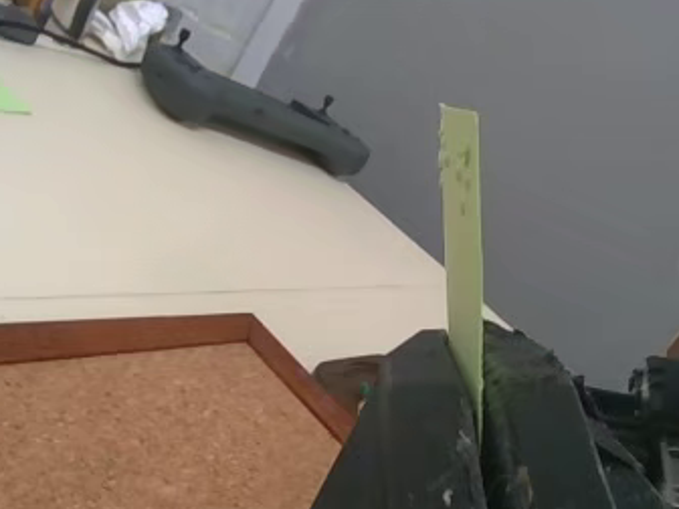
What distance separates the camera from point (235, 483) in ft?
0.888

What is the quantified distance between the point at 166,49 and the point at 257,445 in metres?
0.432

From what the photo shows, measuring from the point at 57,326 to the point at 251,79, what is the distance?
77.1 centimetres

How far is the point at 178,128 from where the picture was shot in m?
0.621

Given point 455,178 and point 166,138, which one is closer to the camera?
point 455,178

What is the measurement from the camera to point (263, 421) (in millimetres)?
312

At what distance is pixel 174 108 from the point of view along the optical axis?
0.624 m

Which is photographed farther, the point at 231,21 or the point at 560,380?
the point at 231,21

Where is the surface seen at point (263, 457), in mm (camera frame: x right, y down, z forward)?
(-28, 76, 292)

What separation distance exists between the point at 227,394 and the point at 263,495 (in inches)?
2.13

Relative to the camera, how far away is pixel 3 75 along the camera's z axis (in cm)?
51.2

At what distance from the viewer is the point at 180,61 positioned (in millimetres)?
637

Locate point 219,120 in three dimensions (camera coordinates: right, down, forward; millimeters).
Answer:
(-98, -110, 666)

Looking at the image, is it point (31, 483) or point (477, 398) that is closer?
point (477, 398)

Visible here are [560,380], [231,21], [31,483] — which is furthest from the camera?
[231,21]

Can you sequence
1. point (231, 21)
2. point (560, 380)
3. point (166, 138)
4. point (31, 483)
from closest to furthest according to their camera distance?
point (560, 380) → point (31, 483) → point (166, 138) → point (231, 21)

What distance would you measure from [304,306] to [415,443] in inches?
15.15

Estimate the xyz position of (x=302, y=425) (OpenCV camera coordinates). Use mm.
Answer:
(-15, 71, 325)

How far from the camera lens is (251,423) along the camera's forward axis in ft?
1.006

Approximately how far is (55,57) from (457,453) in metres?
0.600

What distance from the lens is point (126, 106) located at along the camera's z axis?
0.599m

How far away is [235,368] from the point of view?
336 mm

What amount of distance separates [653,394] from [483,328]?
9.41 inches
